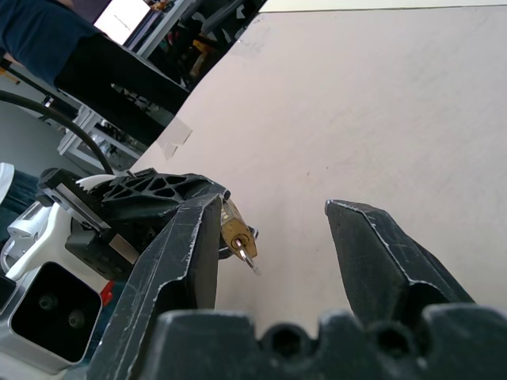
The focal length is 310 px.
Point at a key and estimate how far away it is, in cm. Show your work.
Location: (238, 237)
Opposite edges: (227, 246), (250, 232)
Size in pixels = √((250 − 227)² + (246 − 232)²) = 27 px
Actual size ≈ 1.1 cm
Depth = focal length × actual size ÷ size in pixels = 310 × 1.1 ÷ 27 = 12.6 cm
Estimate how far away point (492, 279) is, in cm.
13.3
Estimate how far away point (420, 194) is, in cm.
17.6
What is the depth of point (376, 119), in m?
0.229
